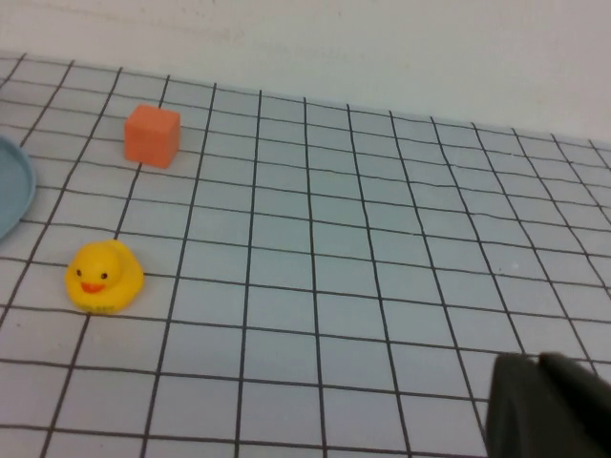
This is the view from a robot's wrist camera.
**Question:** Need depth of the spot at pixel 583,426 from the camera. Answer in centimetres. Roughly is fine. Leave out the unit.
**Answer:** 9

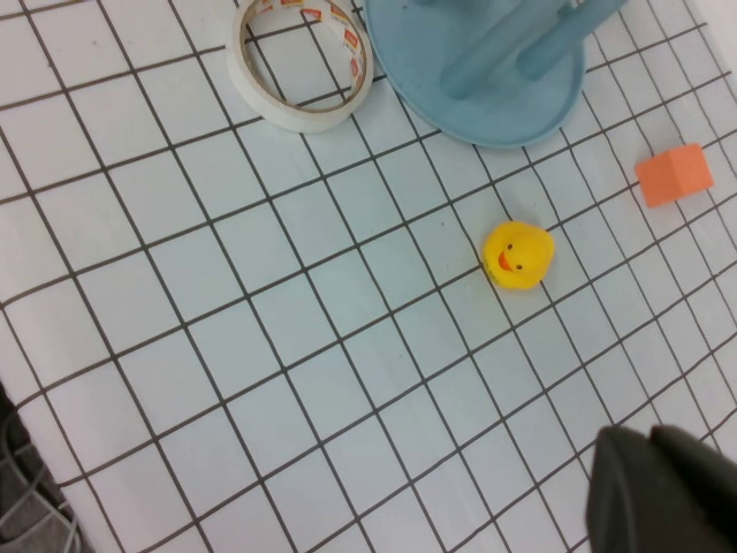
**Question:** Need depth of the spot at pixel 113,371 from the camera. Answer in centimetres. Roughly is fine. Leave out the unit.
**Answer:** 37

